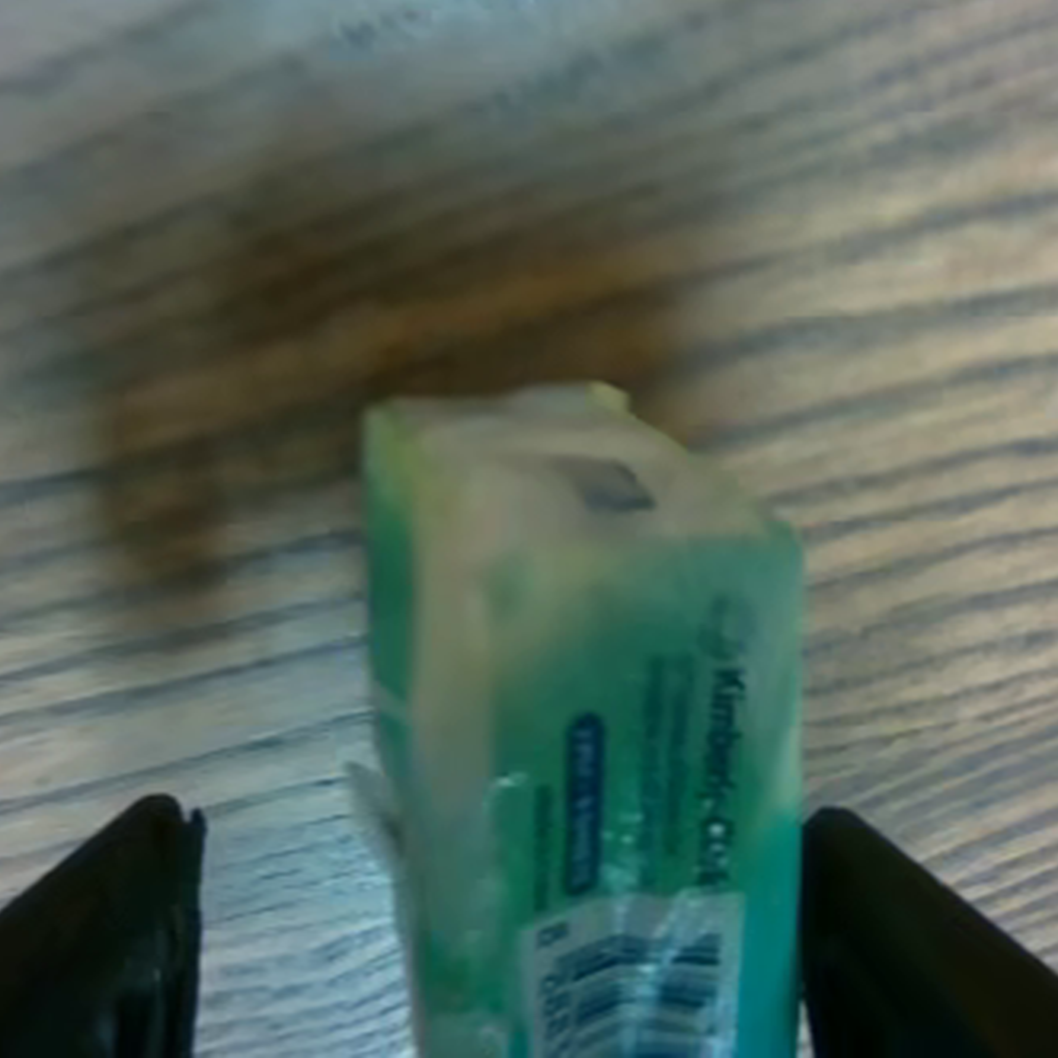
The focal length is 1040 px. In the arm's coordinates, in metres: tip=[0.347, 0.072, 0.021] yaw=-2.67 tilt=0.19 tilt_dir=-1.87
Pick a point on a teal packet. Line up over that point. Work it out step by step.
Teal packet: pixel (586, 576)
Going straight down, the gripper lands at: (493, 711)
Gap right in the picture ≈ 0.002 m
Gap up in the picture ≈ 0.036 m
Picture right, in the arm's axes = (cos(yaw), sin(yaw)) = (cos(-2.67), sin(-2.67)) = (-0.891, -0.454)
Picture up, in the arm's axes = (-sin(yaw), cos(yaw)) = (0.454, -0.891)
Move = gap right * picture right + gap up * picture up = 0.002 * (-0.891, -0.454) + 0.036 * (0.454, -0.891) = (0.015, -0.033) m
New position = tip + move = (0.347, 0.072) + (0.015, -0.033) = (0.362, 0.039) m
Length of the move = sqrt(0.015^2 + (-0.033)^2) = 0.036 m
Lined up already (within 0.02 m)? 0.036 >= 0.02, so no
